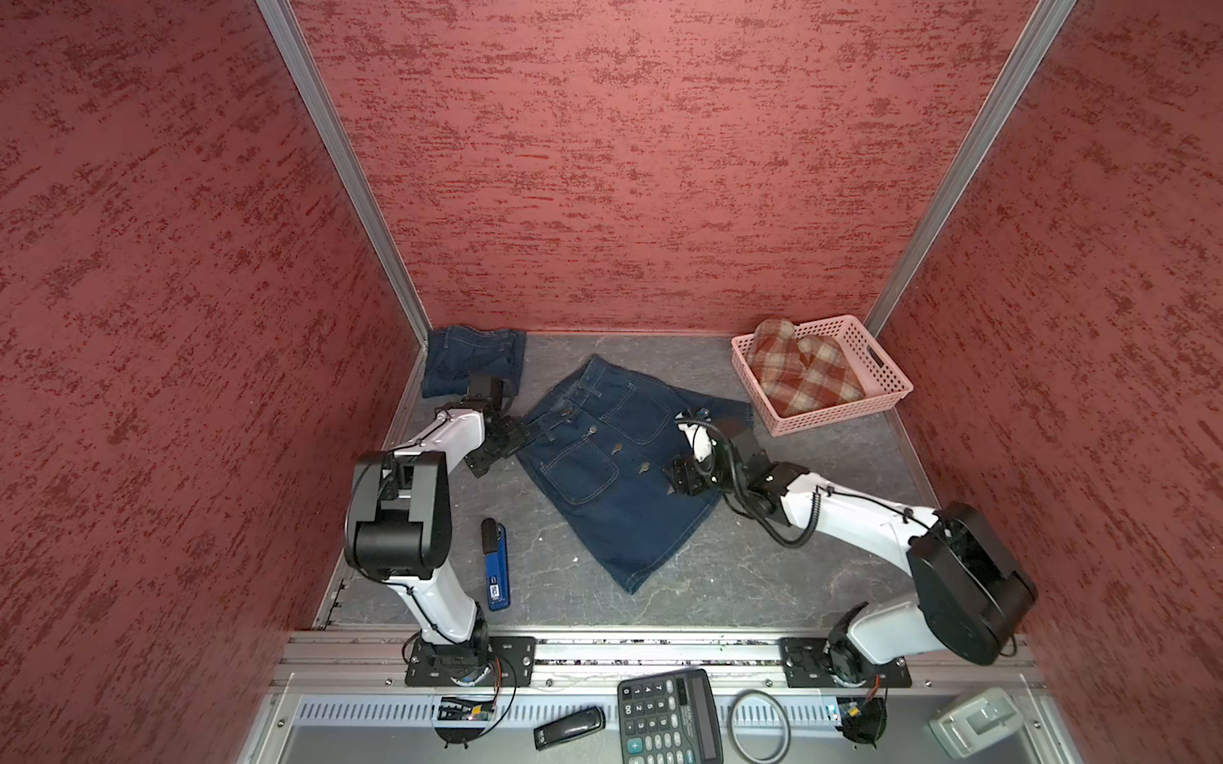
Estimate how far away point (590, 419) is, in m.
1.051
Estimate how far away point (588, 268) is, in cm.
110.6
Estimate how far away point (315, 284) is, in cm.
83.4
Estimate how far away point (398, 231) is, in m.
1.039
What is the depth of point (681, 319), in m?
1.244
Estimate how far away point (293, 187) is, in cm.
77.9
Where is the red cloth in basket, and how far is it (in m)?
(784, 366), 1.070 m
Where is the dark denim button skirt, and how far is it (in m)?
(448, 346), 1.135 m
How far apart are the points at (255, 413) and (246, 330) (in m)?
0.125
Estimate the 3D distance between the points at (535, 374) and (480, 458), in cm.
32.5
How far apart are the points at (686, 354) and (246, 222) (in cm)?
90.5
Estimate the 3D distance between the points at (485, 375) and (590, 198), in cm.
43.9
